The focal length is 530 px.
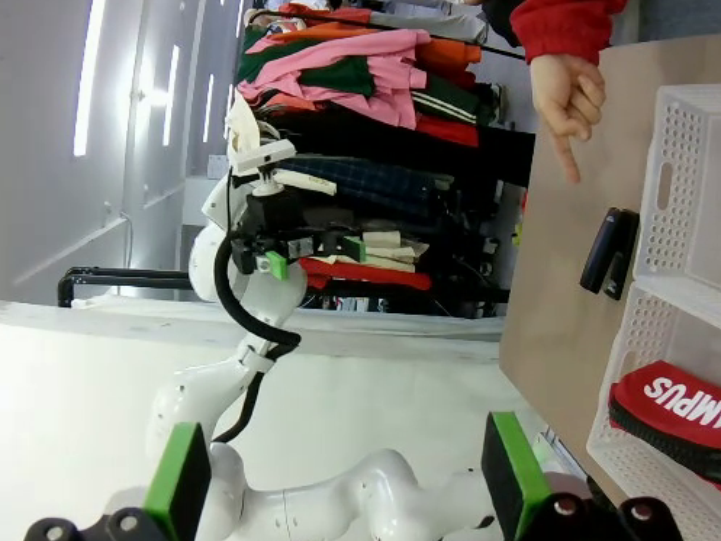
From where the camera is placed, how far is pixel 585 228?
74.6 cm

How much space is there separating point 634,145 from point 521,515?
26.00 inches

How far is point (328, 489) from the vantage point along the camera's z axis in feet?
2.892

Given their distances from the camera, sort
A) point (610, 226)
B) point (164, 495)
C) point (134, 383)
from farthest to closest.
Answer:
point (134, 383) > point (610, 226) > point (164, 495)

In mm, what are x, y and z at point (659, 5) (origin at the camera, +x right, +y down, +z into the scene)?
(1118, -984, 1563)

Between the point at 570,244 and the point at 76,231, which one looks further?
the point at 76,231

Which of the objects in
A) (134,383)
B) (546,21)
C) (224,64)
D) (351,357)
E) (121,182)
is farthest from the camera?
(224,64)

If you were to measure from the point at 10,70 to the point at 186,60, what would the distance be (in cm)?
264.8

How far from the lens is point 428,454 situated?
2.063 metres

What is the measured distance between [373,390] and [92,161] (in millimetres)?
2152

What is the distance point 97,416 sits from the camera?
1690 mm

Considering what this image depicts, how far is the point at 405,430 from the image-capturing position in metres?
2.011

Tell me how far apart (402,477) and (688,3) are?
1.746m

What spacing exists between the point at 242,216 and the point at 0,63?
1.920 metres

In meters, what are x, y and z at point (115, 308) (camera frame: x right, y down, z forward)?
(-1.068, 0.163, 2.127)

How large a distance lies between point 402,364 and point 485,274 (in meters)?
1.146

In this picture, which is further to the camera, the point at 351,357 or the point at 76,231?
the point at 76,231

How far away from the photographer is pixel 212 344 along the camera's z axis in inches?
70.85

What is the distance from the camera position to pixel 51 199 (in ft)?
7.776

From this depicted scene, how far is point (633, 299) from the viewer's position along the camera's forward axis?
1.728 feet

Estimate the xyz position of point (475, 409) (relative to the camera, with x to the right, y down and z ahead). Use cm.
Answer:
(47.0, 56.6, 206.9)

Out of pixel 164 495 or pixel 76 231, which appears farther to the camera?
pixel 76 231

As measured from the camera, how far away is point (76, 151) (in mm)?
2574
